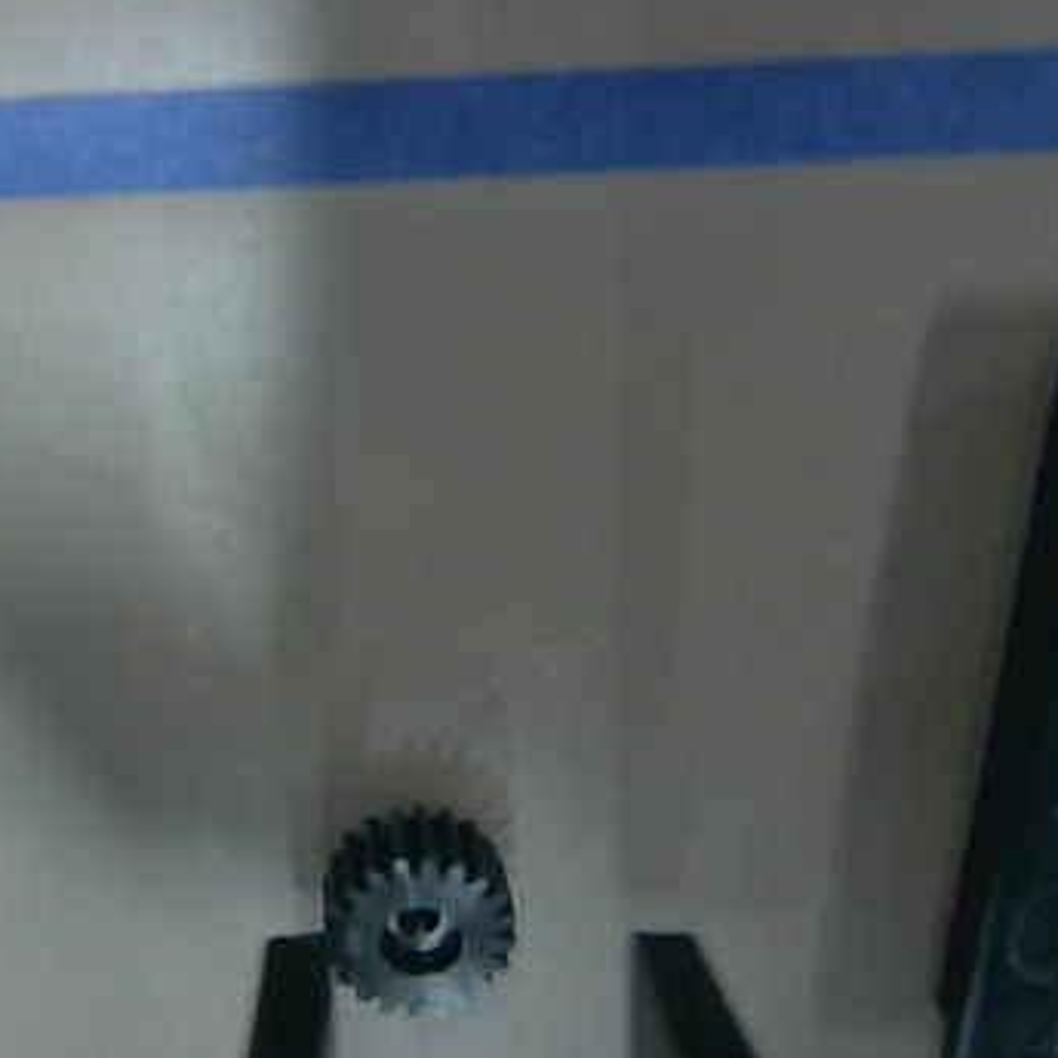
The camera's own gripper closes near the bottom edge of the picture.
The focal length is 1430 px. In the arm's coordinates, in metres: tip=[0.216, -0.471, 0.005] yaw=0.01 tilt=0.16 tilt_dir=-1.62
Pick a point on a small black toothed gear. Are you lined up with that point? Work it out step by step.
Small black toothed gear: pixel (416, 890)
Spot straight below the gripper: (478, 1021)
Offset right in the image ≈ -0.007 m
Offset up in the image ≈ 0.017 m
Image right, in the arm's axes = (cos(yaw), sin(yaw)) = (cos(0.01), sin(0.01)) = (1.000, 0.010)
Image up, in the arm's axes = (-sin(yaw), cos(yaw)) = (-0.010, 1.000)
Move = offset right * image right + offset up * image up = -0.007 * (1.000, 0.010) + 0.017 * (-0.010, 1.000) = (-0.007, 0.017) m
Target = tip + move = (0.216, -0.471) + (-0.007, 0.017) = (0.209, -0.454) m
Distance to move = sqrt((-0.007)^2 + 0.017^2) = 0.018 m
Lined up (within 0.02 m)? 0.018 < 0.02, so yes
